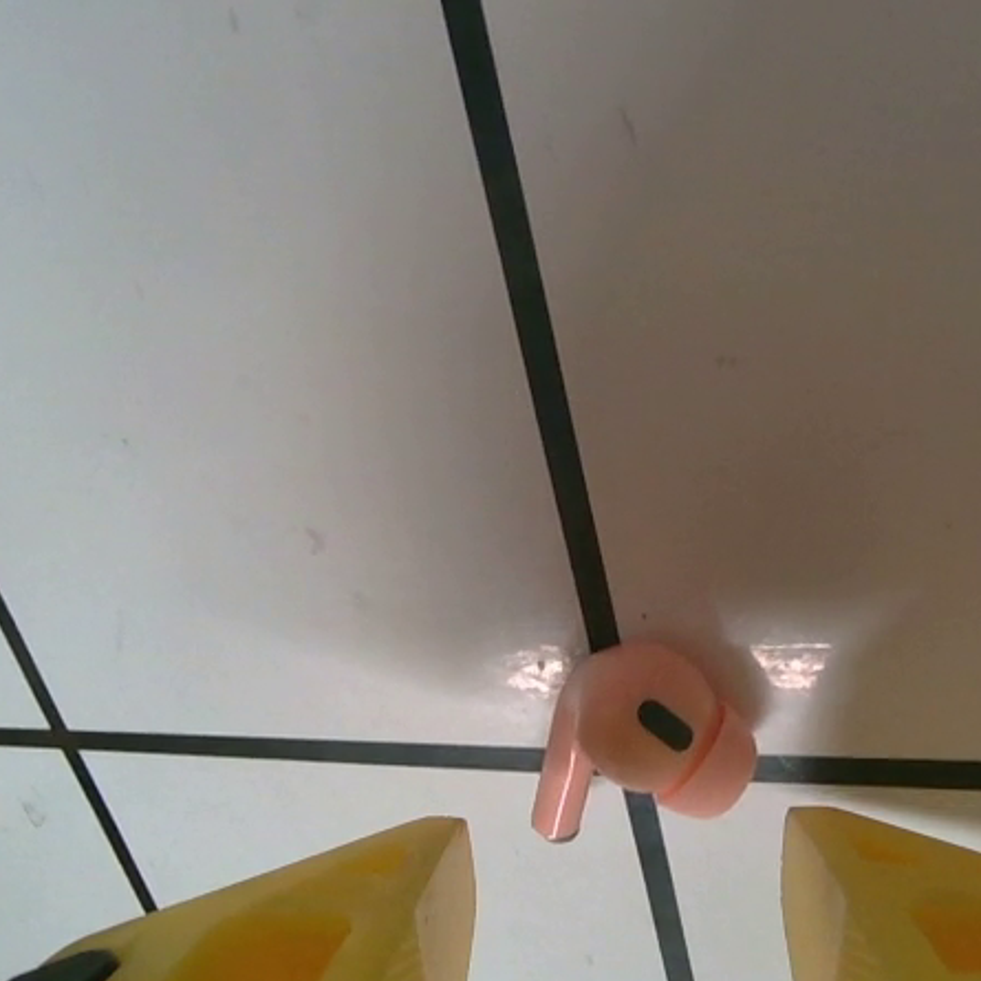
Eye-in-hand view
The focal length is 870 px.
Operator: For a person facing the camera, which one is on their left, the pink earbud at (642, 721) or the tile at (217, 391)?
Robot: the pink earbud
Operator: Which side of the pink earbud at (642, 721), right or left in the camera view, faces away from the tile at (217, 391)?
Robot: right
Operator: With pixel rows counted downward from the top edge, which has the larger row number, the tile at (217, 391) or the pink earbud at (642, 721)?
Robot: the pink earbud
